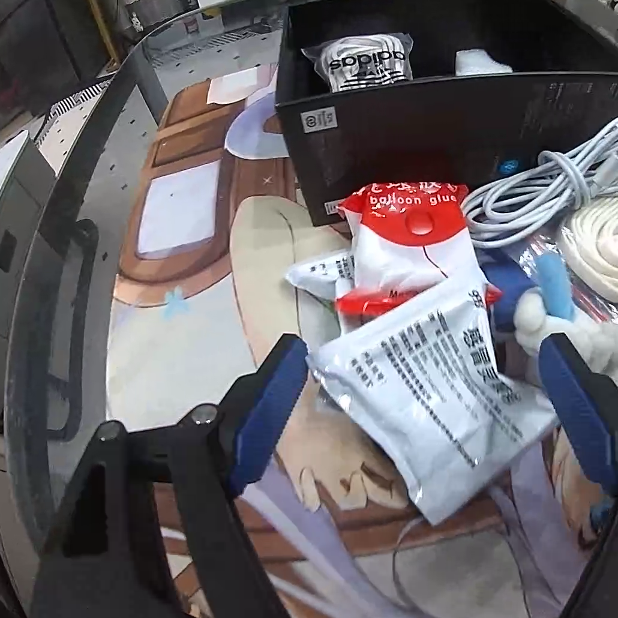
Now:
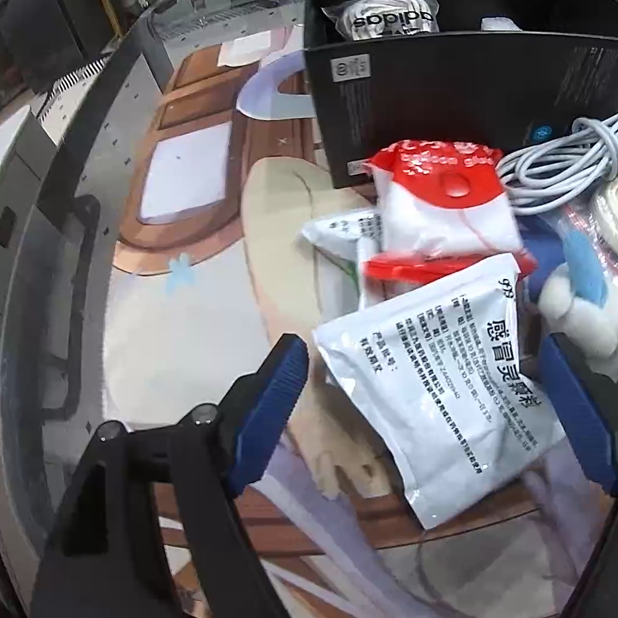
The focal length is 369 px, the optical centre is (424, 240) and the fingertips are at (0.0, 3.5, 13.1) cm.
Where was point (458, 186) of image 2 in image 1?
[422, 225]
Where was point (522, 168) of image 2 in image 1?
[488, 202]
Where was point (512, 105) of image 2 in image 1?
[480, 140]
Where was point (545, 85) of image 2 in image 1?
[510, 121]
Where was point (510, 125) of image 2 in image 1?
[479, 159]
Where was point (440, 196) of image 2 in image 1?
[405, 235]
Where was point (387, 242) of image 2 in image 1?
[358, 280]
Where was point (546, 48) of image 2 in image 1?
[509, 88]
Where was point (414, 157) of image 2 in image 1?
[381, 199]
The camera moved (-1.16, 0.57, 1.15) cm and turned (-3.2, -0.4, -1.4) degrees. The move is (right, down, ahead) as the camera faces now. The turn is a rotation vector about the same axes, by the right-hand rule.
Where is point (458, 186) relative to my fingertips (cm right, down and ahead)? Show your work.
Same point in image 1: (422, 225)
Lens distortion: small
Corrected for the turn = (422, 225) rotated by (3.2, 0.4, 1.4) degrees = (425, 204)
Parallax in x = 425 - 458 = -33 px
Pixels from centre = 425 - 424 = 1 px
Depth = (focal length * move right - pixels from centre * move ahead) / parallax = (369 * (-1.16) - 1 * 1.15) / (-33) = (-428.04 - 1.15) / (-33) = -429.19 / (-33) = 13.0 cm
Right of the camera = (x - centre x) * depth / focal length = (458 - 424) * 13.0 / 369 = 1.2 cm
Down from the camera = (y - centre y) * depth / focal length = (186 - 240) * 13.0 / 369 = -1.9 cm
Offset = (right, down, depth) - fingertips = (1.2, -1.9, 13.0) - (0.0, 3.5, 13.1) = (1.2, -5.4, -0.1) cm
Would closing now pinch that exact spot? no
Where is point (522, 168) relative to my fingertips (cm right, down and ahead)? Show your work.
Same point in image 1: (488, 202)
Lens distortion: too large to triangulate
Depth ~ 15.9 cm
Right of the camera ~ 4.4 cm
Down from the camera ~ -3.2 cm
Offset = (right, down, depth) - fingertips = (4.4, -3.2, 15.9) - (0.0, 3.5, 13.1) = (4.4, -6.7, 2.8) cm
Would closing now pinch that exact spot? no
